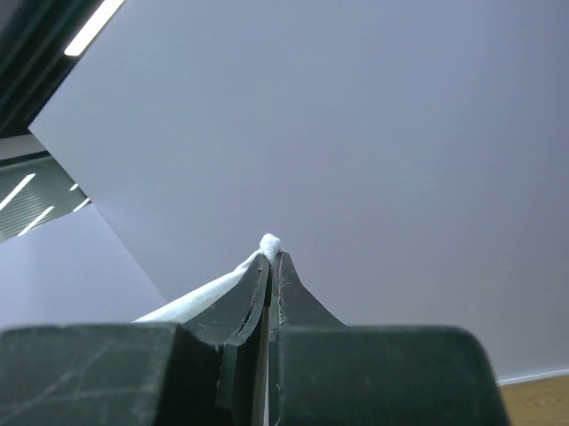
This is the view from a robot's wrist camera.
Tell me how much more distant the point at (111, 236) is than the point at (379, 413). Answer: About 100.1 cm
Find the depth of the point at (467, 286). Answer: About 77.8 cm
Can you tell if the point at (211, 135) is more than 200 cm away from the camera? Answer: Nope
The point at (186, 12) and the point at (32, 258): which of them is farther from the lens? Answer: The point at (32, 258)
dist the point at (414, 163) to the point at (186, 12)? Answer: About 56.6 cm
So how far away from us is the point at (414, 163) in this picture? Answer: About 70.9 cm
